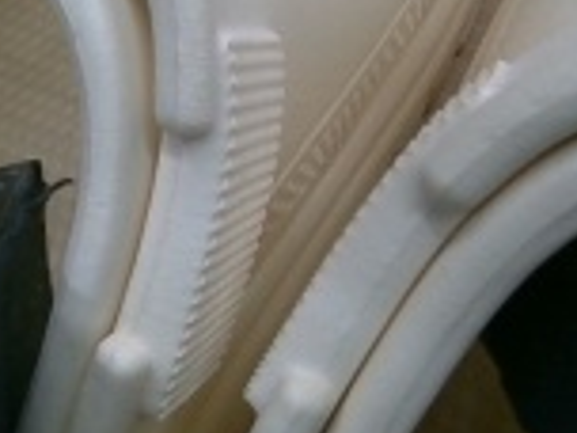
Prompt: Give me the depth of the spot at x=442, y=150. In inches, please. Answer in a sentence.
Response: The camera is separated from the spot at x=442, y=150 by 2.7 inches.

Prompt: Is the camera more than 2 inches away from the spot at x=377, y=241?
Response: Yes

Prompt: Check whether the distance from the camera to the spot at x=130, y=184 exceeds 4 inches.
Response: No

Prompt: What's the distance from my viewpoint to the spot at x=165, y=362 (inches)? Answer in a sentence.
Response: The spot at x=165, y=362 appears at a camera distance of 3.1 inches.

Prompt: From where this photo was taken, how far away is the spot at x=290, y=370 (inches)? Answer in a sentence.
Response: From the lens, the spot at x=290, y=370 is about 3.1 inches away.

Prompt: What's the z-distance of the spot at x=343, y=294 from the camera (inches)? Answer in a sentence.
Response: From the viewpoint of this photo, the spot at x=343, y=294 is 3.0 inches away.

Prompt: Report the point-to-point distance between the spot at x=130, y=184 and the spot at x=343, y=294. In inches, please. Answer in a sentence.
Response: A string stretched from the spot at x=130, y=184 to the spot at x=343, y=294 would measure 0.9 inches.

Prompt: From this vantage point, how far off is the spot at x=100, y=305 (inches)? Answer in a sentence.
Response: The spot at x=100, y=305 has a depth from the camera of 3.1 inches.

